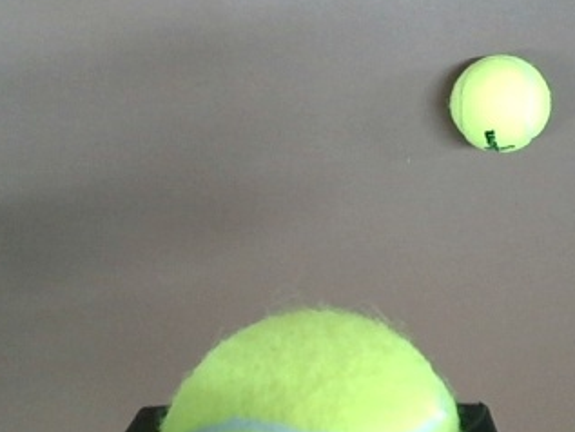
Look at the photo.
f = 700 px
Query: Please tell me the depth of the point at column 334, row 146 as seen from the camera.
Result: Around 51.8 centimetres.
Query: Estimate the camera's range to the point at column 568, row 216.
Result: Around 53.3 centimetres.
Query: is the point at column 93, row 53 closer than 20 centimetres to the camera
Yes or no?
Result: No.
